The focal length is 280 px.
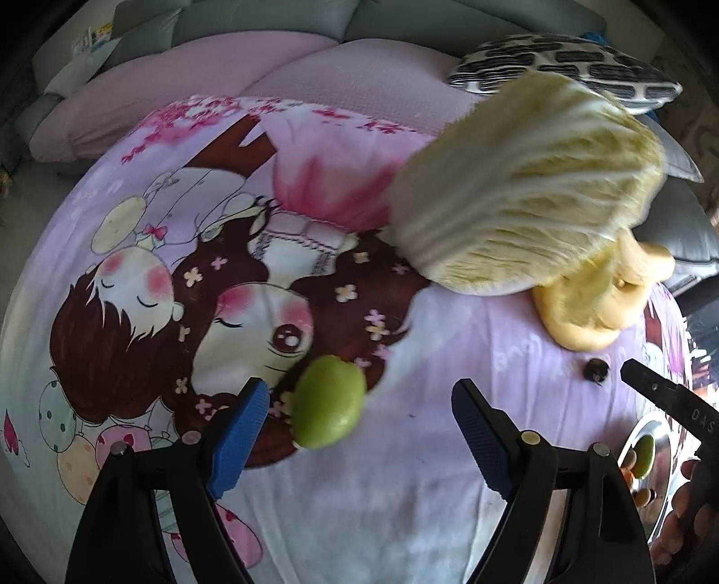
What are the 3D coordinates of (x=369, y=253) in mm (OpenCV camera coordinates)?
(8, -40, 197)

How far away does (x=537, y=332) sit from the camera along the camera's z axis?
189 millimetres

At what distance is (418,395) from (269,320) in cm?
10.6

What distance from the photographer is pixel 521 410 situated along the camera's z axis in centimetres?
16.6

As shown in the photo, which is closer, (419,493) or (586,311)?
(586,311)

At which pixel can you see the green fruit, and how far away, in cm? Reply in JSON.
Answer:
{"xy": [327, 414], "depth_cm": 12.9}

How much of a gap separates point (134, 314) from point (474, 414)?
0.216 m

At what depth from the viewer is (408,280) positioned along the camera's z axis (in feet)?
0.633

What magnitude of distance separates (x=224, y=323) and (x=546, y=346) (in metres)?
0.245

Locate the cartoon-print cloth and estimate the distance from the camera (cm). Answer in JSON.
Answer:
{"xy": [404, 494], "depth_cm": 14.0}

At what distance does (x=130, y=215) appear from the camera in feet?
0.560

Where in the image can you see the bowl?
(661, 454)

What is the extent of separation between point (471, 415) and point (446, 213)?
0.298 ft

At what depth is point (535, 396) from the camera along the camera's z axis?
0.171m

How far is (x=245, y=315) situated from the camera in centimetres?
17.0

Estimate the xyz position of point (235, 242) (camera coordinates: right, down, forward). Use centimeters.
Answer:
(-8.7, -4.8, 17.9)

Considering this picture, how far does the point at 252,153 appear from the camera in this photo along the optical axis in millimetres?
219

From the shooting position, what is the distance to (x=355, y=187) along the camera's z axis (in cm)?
22.1

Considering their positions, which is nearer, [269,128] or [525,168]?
[525,168]
